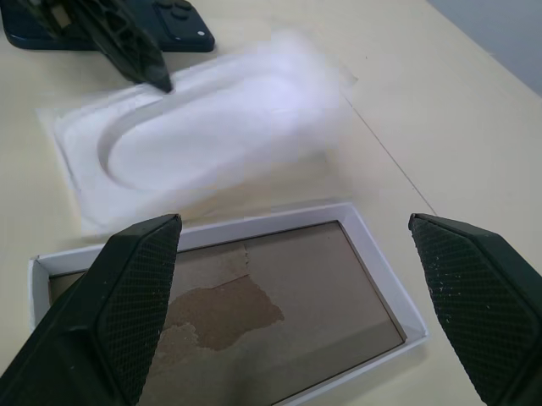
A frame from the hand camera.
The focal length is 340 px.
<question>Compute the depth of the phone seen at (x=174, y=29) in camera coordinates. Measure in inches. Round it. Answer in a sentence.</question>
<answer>The phone seen at (x=174, y=29) lies at roughly 12 inches from the camera.</answer>
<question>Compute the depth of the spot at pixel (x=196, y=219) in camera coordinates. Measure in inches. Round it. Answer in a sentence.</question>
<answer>The spot at pixel (x=196, y=219) lies at roughly 8 inches from the camera.</answer>
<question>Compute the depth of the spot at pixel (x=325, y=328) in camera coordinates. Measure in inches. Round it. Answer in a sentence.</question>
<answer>The spot at pixel (x=325, y=328) lies at roughly 8 inches from the camera.</answer>
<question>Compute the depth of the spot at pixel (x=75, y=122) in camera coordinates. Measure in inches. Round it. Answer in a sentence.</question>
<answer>The spot at pixel (x=75, y=122) lies at roughly 9 inches from the camera.</answer>
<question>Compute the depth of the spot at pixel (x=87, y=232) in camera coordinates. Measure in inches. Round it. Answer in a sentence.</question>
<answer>The spot at pixel (x=87, y=232) lies at roughly 7 inches from the camera.</answer>
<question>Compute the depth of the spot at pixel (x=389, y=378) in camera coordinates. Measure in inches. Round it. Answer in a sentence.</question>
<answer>The spot at pixel (x=389, y=378) lies at roughly 7 inches from the camera.</answer>
